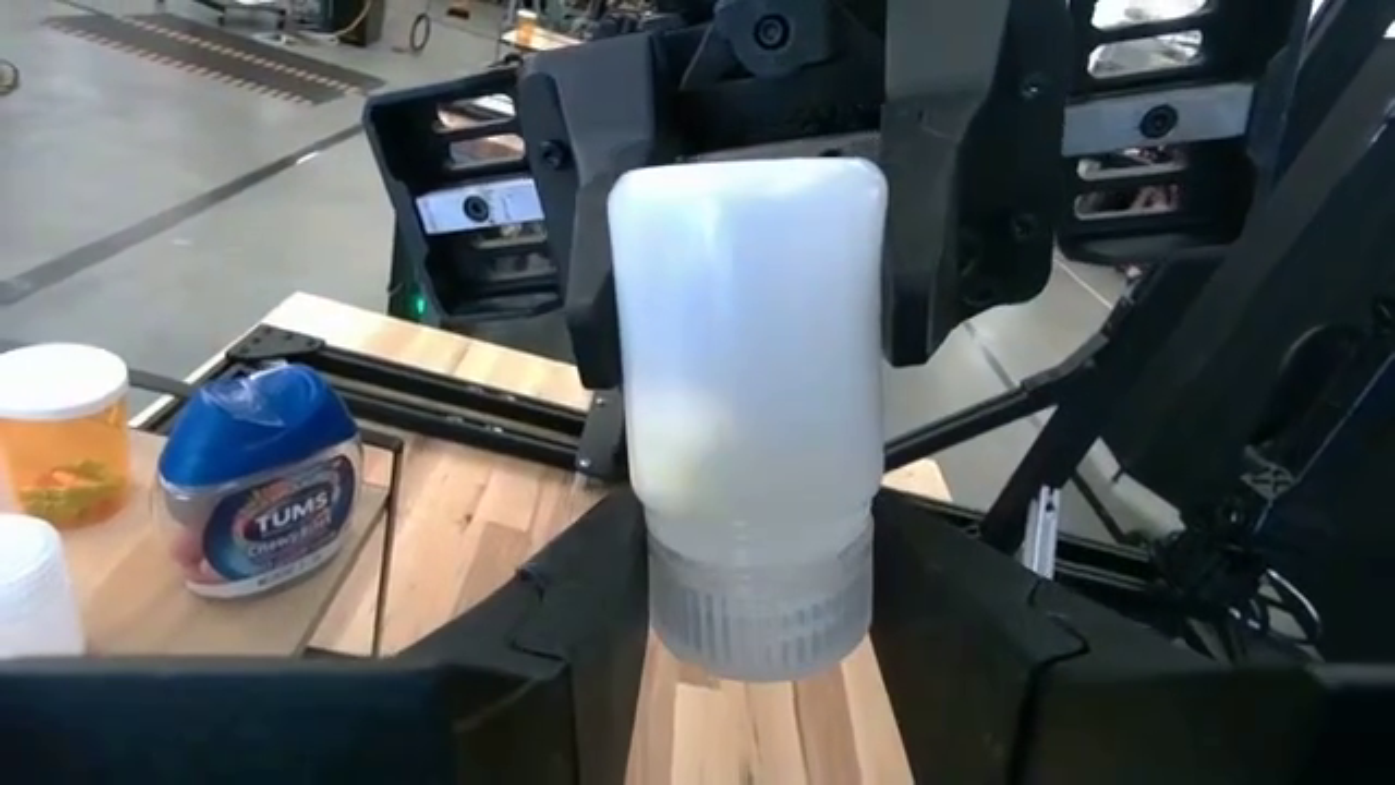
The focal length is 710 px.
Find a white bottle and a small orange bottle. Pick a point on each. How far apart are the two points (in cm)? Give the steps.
White bottle: pixel (744, 236), depth ≈ 8.1 cm
Small orange bottle: pixel (66, 380), depth ≈ 28.0 cm
Offset across the image ≈ 26.0 cm
Depth offset = 28.0 - 8.1 = 19.9 cm
Total distance = √(offset across the image² + depth offset²) = √(26.0² + 19.9²) = 32.7 cm
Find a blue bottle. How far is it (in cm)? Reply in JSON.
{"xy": [264, 448], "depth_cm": 26.3}
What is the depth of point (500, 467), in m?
0.639
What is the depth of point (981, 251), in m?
0.166
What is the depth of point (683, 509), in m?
0.097
